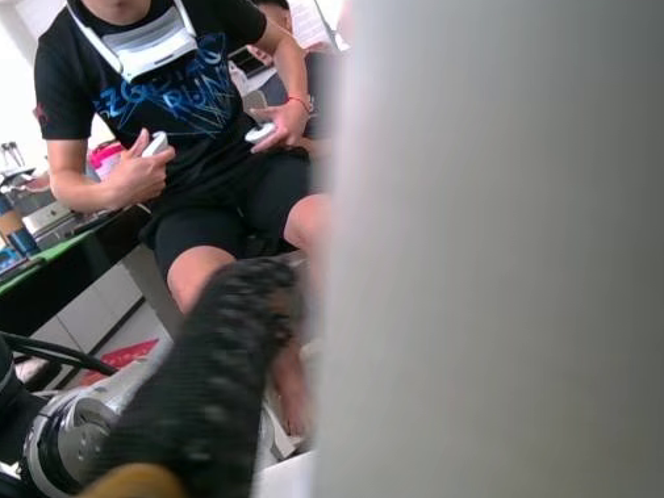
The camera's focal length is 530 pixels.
- depth at the seated person located at 174,92: 1.019 m
- point-to-point distance the seated person located at 174,92–point 379,203: 1.043 m
- distant one of point 63,95, point 424,116: point 63,95
- range to point 111,20: 0.956 m
- viewer distance to point 51,143: 0.992 m
- point 445,210 observed depth: 0.063 m
- point 455,245 depth: 0.062 m
- point 63,95 distance from point 424,116: 1.069 m
